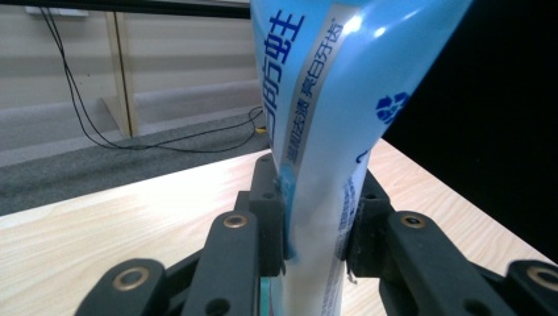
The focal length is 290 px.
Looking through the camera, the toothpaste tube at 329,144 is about 64mm away.
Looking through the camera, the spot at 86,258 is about 298mm away.
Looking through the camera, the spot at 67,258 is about 294mm away.
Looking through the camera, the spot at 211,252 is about 62mm away.
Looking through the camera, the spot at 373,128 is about 62mm away.
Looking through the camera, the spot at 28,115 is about 1354mm away.
